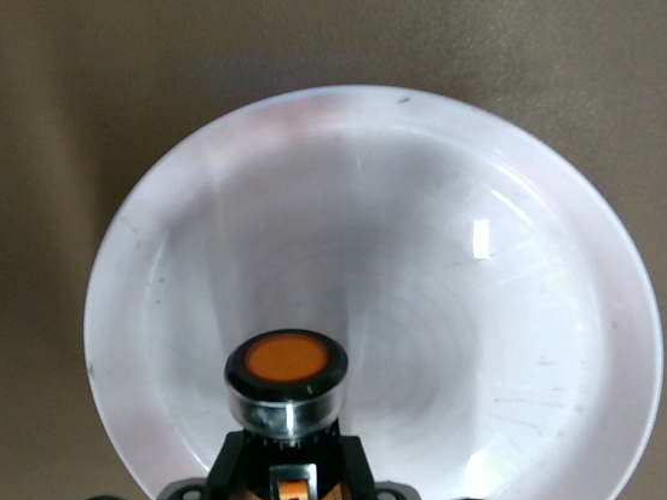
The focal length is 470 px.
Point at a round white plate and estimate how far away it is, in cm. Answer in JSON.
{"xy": [390, 220], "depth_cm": 14.9}
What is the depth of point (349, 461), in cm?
13.9
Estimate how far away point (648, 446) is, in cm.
16.8
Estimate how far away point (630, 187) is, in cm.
14.0
